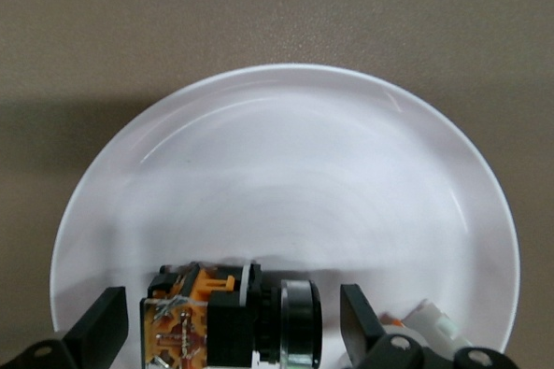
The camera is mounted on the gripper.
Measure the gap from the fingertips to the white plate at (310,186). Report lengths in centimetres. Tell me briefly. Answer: The white plate at (310,186) is 6.0 centimeters away.
